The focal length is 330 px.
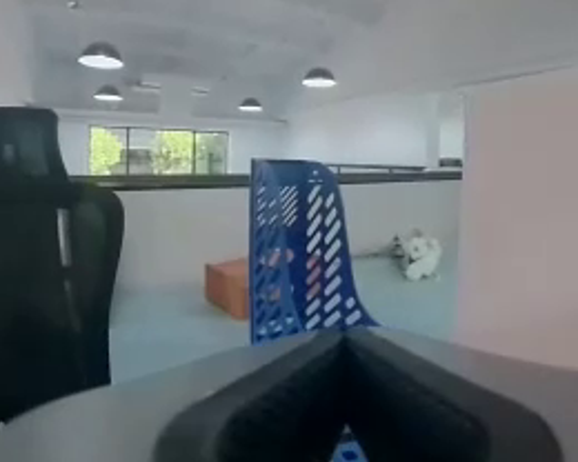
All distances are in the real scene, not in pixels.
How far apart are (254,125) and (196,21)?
83.45 inches

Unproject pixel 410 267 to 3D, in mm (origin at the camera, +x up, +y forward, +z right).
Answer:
(-104, 856, 313)

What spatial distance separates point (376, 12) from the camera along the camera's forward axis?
419.9 cm

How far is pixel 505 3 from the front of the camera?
9.157ft

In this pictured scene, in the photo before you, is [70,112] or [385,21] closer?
[385,21]

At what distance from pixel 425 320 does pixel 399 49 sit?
15.239 ft

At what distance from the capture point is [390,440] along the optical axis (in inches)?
3.71

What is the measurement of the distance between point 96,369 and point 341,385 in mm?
700

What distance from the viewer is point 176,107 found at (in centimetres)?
545.7

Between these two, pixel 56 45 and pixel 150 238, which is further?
pixel 56 45

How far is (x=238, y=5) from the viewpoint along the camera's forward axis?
404.8 centimetres

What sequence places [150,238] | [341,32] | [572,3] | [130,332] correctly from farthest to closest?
1. [341,32]
2. [572,3]
3. [150,238]
4. [130,332]

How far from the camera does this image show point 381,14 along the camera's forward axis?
4.262 m

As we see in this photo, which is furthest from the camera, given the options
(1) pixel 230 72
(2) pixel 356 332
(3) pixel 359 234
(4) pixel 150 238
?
(1) pixel 230 72

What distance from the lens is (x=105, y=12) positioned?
3801 mm

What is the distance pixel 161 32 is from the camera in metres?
4.412

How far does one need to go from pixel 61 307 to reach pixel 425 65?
459.1 cm

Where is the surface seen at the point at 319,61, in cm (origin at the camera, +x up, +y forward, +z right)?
(293.0, 529.6, 47.2)

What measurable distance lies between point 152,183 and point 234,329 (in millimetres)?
389

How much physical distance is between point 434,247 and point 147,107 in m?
5.714

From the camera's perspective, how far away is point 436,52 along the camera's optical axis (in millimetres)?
3691

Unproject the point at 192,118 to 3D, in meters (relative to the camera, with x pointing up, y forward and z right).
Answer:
(1.902, 5.612, -1.731)
